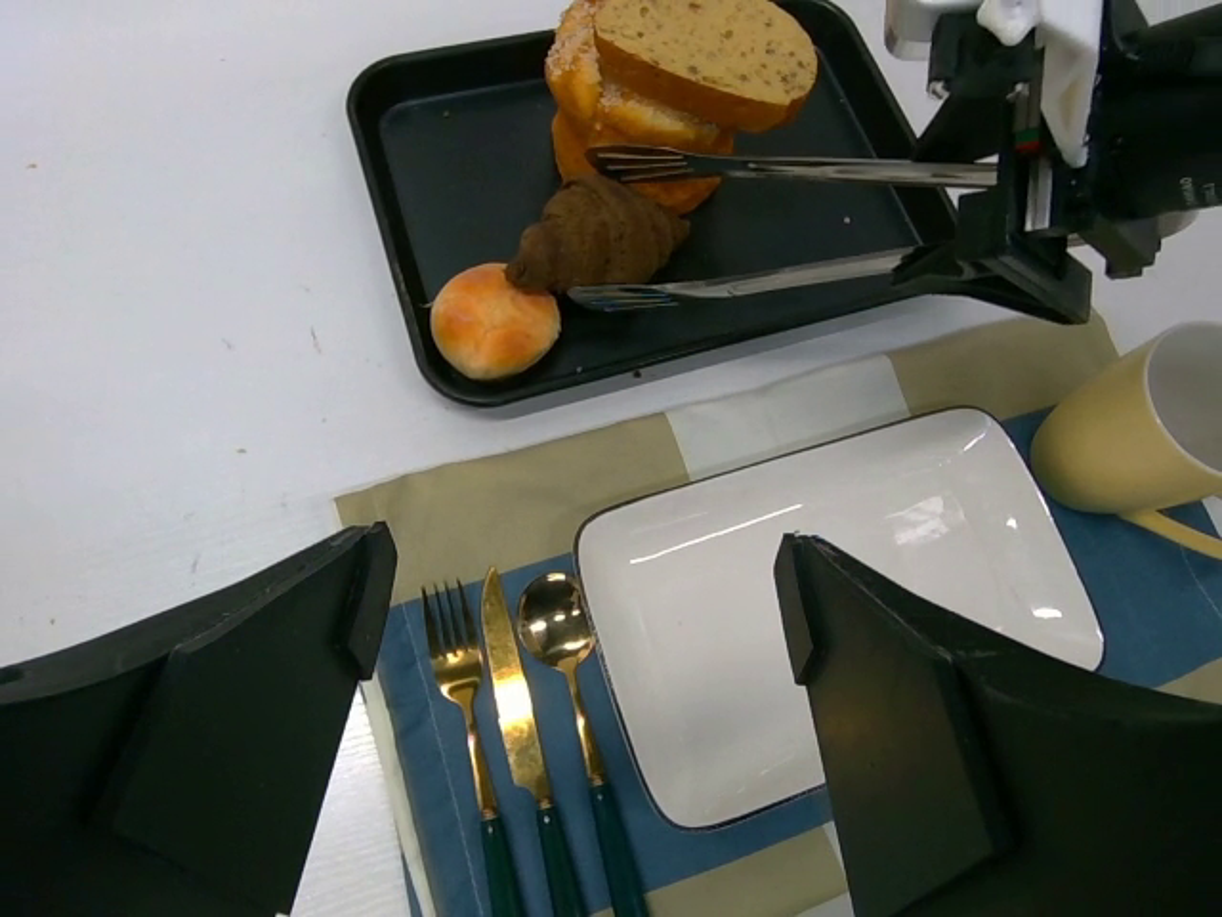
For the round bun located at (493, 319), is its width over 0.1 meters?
No.

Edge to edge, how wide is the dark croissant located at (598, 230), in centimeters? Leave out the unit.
6.7

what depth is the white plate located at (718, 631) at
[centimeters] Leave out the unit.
37.4

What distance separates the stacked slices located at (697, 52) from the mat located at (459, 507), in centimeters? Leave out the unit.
25.6

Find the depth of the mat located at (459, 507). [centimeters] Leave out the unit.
38.6

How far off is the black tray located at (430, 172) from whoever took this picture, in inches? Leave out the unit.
18.0

